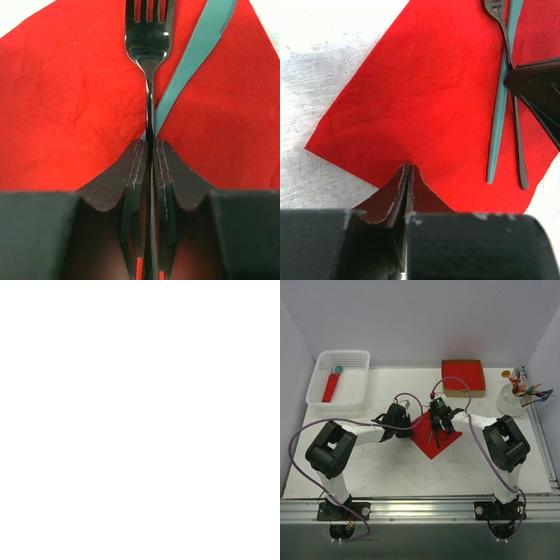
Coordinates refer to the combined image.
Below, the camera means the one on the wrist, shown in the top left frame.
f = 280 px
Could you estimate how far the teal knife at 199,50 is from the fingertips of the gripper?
About 55 mm.
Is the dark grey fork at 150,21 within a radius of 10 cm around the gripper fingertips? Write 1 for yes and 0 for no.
1
